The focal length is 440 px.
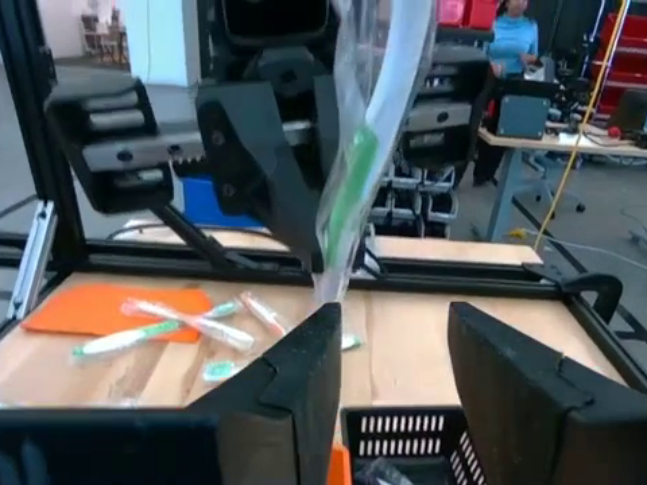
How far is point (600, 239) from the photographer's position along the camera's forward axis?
9.441 ft

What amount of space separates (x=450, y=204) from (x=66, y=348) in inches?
82.19

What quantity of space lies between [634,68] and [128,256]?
14.256 ft

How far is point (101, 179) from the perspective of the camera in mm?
187

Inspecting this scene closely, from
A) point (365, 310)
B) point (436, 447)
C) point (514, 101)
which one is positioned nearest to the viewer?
point (436, 447)

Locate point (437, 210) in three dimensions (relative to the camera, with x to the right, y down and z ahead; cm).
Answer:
(62.6, -17.3, 235.3)

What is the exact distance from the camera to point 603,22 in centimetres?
370.9

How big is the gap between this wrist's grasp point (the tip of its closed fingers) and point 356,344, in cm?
43.2

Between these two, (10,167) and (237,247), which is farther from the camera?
(10,167)

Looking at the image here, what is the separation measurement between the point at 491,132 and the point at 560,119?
1.924 ft

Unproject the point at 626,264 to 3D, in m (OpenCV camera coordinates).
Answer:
(1.879, 0.138, 2.569)

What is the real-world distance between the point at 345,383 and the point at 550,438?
0.428m

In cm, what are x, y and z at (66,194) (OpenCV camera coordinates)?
(-34.1, -6.4, 60.0)

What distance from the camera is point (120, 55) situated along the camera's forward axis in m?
5.054

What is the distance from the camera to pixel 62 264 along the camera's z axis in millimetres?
635

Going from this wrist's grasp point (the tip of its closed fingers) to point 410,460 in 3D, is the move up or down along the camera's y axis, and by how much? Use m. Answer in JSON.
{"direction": "down", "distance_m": 0.175}

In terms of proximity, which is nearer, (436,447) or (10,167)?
(436,447)

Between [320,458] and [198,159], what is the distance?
14.5 centimetres

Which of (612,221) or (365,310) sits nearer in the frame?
(365,310)

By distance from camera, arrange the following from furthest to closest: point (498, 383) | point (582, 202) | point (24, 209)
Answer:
point (582, 202) → point (24, 209) → point (498, 383)

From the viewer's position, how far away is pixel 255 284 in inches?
25.04

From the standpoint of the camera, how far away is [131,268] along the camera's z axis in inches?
25.05

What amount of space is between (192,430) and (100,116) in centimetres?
17.0

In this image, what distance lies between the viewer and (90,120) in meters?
0.173

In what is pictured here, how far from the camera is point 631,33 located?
353.3 centimetres

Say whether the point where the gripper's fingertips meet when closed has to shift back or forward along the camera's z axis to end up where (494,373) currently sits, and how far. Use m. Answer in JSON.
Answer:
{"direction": "back", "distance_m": 0.032}

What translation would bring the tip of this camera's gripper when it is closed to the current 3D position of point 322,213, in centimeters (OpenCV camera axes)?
(-1.8, -2.8, 2.8)
